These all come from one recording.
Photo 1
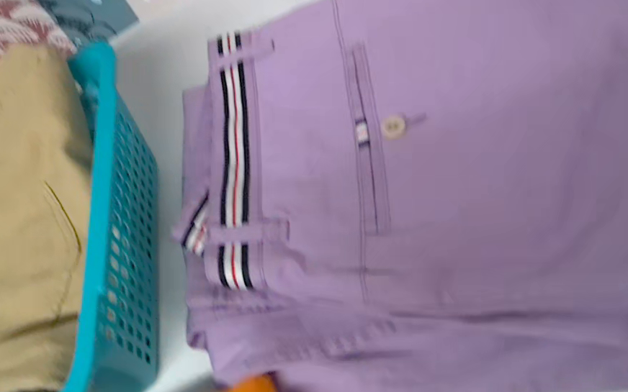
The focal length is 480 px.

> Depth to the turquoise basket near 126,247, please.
29.5 cm.
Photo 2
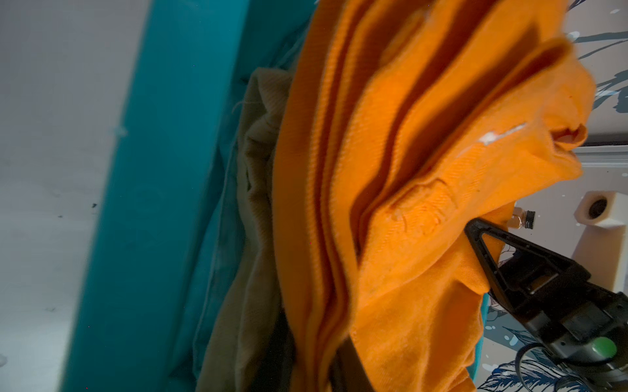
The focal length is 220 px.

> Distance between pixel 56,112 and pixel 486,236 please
31.8 cm.
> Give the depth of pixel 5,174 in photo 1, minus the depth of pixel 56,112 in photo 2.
23.4 cm.
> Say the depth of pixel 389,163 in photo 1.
31.7 cm.
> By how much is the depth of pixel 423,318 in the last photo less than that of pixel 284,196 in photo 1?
13.9 cm.
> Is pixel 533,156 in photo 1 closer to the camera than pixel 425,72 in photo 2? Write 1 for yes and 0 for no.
0
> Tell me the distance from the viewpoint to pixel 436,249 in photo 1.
28.7 cm.
